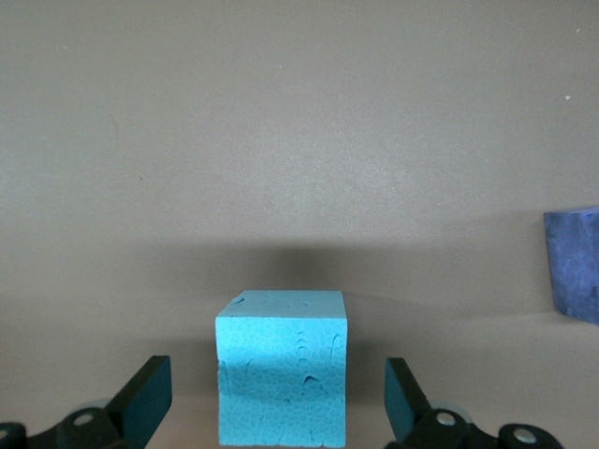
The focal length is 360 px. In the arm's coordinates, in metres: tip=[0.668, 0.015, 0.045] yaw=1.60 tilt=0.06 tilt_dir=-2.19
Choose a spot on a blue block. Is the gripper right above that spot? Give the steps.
Blue block: at (282, 340)
Going straight down, the gripper lands at: (279, 365)
Offset right in the picture ≈ 0.002 m
Offset up in the picture ≈ 0.014 m
Picture right, in the arm's axes = (cos(yaw), sin(yaw)) = (cos(1.60), sin(1.60)) = (-0.029, 1.000)
Picture up, in the arm's axes = (-sin(yaw), cos(yaw)) = (-1.000, -0.029)
Move = offset right × picture right + offset up × picture up = 0.002 × (-0.029, 1.000) + 0.014 × (-1.000, -0.029) = (-0.014, 0.002) m
Target = tip + move = (0.668, 0.015) + (-0.014, 0.002) = (0.654, 0.017) m
Distance to move = √((-0.014)² + 0.002²) = 0.014 m
Lined up (within 0.02 m)? 0.014 < 0.02, so yes
